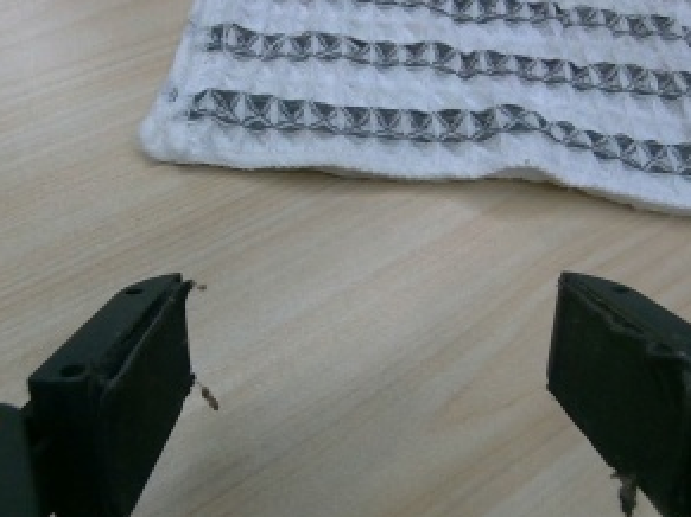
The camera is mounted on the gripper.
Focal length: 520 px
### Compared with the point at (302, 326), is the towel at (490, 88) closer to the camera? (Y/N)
N

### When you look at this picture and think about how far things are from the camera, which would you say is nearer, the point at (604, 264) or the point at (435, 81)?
the point at (604, 264)

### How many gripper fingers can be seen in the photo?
Two

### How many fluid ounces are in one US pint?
There are 16 US fluid ounces in one US pint.

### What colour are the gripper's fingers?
The gripper's fingers are black.

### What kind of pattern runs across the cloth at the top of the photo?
Dark stripes of geometric shapes

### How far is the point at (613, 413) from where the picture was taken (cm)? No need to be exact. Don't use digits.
eight centimetres

